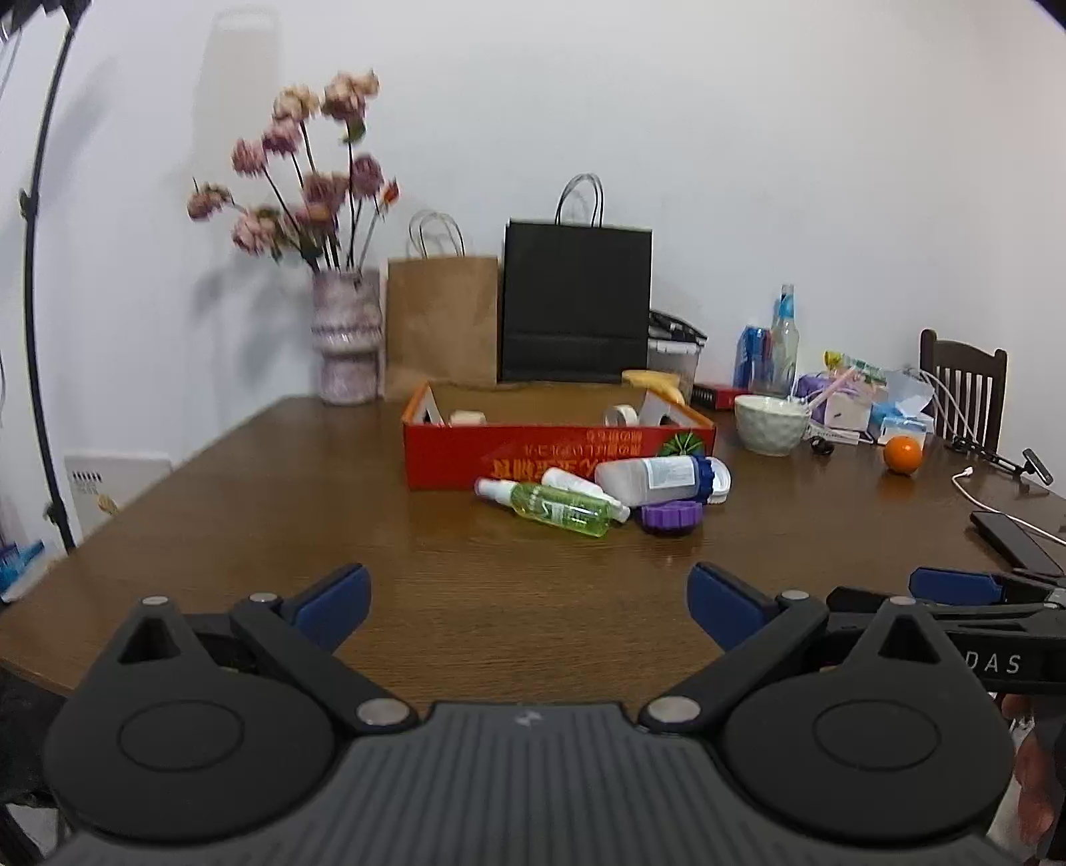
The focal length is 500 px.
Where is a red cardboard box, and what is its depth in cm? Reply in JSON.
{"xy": [508, 437], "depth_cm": 49.0}
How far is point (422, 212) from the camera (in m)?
0.858
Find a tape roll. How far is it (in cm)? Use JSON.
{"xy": [623, 410], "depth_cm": 69.1}
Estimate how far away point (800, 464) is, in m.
0.626
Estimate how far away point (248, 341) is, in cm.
89.7
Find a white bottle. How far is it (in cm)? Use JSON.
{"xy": [560, 479], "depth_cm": 47.9}
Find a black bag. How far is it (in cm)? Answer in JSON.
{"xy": [575, 290], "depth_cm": 82.4}
